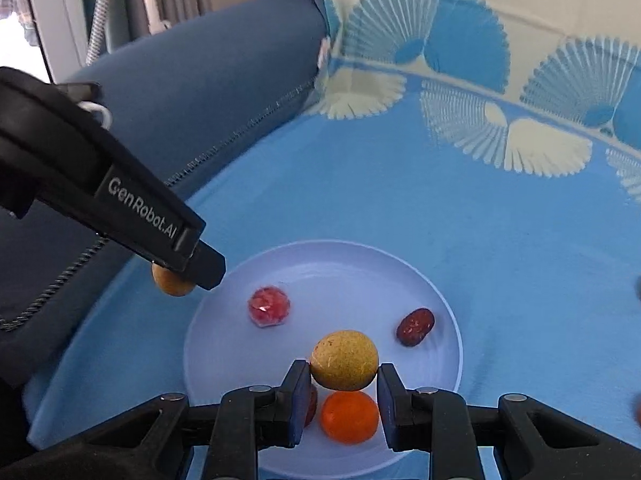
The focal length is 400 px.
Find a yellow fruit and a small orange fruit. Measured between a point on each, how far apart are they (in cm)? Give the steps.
Yellow fruit: at (343, 362), depth ≈ 13.9 cm
Small orange fruit: at (349, 415), depth ≈ 23.7 cm
Difference across the image ≈ 5.5 cm
Depth difference = 23.7 - 13.9 = 9.8 cm
Total distance = √(difference across the image² + depth difference²) = √(5.5² + 9.8²) = 11.2 cm
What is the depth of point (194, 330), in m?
0.280
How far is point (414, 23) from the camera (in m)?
0.502
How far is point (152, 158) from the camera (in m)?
0.345
